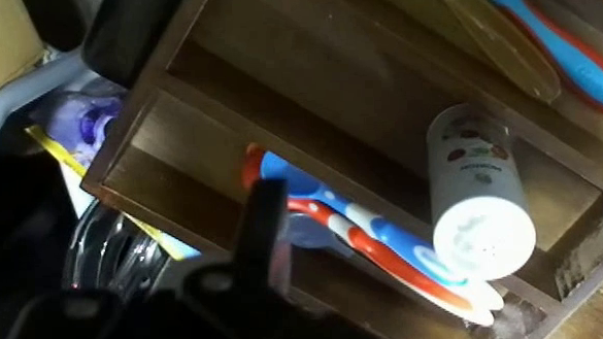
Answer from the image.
The estimated depth of the shaker located at (477, 187) from the camera is 12 in.
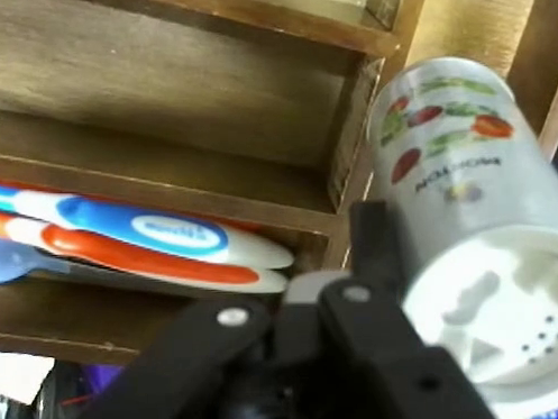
The estimated depth of the spot at (383, 196) from the camera is 7 in.
